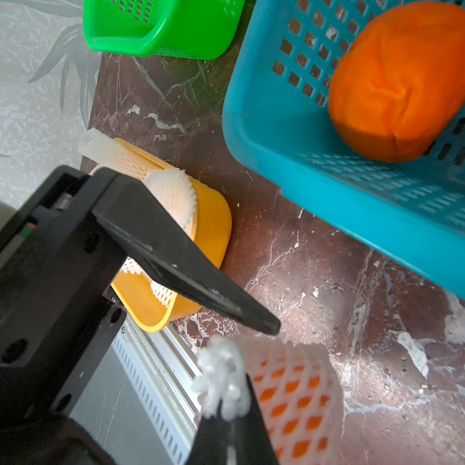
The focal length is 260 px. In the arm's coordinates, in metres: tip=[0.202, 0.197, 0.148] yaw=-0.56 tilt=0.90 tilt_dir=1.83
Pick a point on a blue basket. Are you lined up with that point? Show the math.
Blue basket: at (293, 41)
Going straight down, the gripper lands at: (357, 320)
Error right in the image ≈ -0.001 m
Error up in the image ≈ 0.160 m
Image right, in the arm's axes = (cos(yaw), sin(yaw)) = (cos(-0.56), sin(-0.56)) = (0.847, -0.531)
Image up, in the arm's axes = (-sin(yaw), cos(yaw)) = (0.531, 0.847)
Move = error right × image right + error up × image up = -0.001 × (0.847, -0.531) + 0.160 × (0.531, 0.847) = (0.084, 0.136) m
Target = tip + move = (0.202, 0.197) + (0.084, 0.136) = (0.286, 0.333) m
Length of the move = √(0.084² + 0.136²) = 0.160 m
Lined up (within 0.02 m)? 0.160 ≥ 0.02, so no
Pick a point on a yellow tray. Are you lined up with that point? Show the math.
Yellow tray: at (150, 314)
Going straight down, the gripper lands at: (357, 320)
Error right in the image ≈ -0.202 m
Error up in the image ≈ -0.013 m (measured in the arm's xy plane; from this camera angle, the point appears above the landing spot)
Image right, in the arm's axes = (cos(yaw), sin(yaw)) = (cos(-0.56), sin(-0.56)) = (0.847, -0.531)
Image up, in the arm's axes = (-sin(yaw), cos(yaw)) = (0.531, 0.847)
Move = error right × image right + error up × image up = -0.202 × (0.847, -0.531) + (-0.013) × (0.531, 0.847) = (-0.178, 0.096) m
Target = tip + move = (0.202, 0.197) + (-0.178, 0.096) = (0.024, 0.293) m
Length of the move = √((-0.178)² + 0.096²) = 0.202 m
Lined up (within 0.02 m)? 0.202 ≥ 0.02, so no
